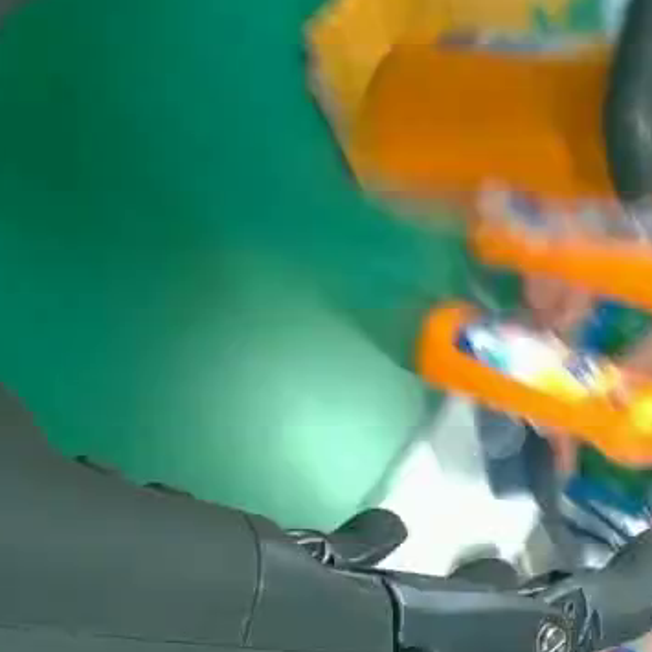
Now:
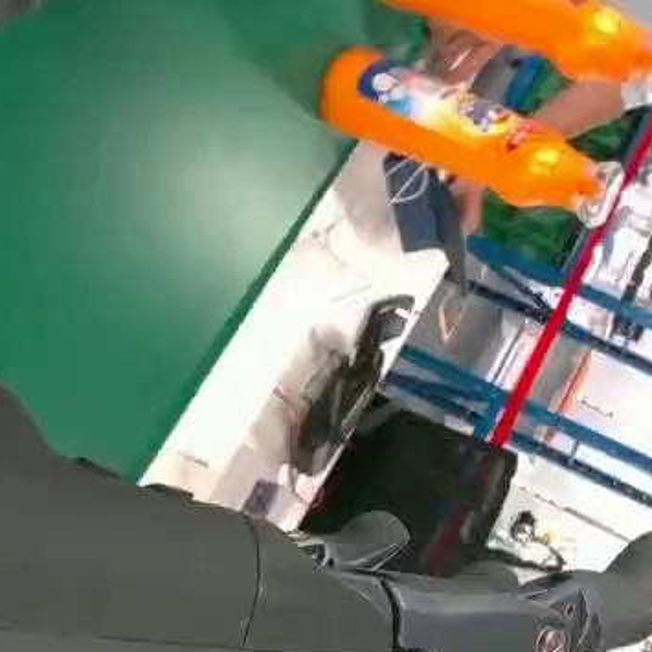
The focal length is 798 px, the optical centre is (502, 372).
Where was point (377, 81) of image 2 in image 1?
[474, 339]
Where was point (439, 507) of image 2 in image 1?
out of view
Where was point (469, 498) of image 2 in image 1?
out of view
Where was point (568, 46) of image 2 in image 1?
out of view
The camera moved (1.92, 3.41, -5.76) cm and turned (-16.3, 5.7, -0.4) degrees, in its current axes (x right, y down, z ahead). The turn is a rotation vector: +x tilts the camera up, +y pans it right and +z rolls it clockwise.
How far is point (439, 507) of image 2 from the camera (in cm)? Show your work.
In image 1: out of view, so can't triangulate
Estimated depth ≈ 212.6 cm
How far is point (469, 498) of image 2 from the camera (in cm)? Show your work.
In image 1: out of view, so can't triangulate
Estimated depth ≈ 212.4 cm
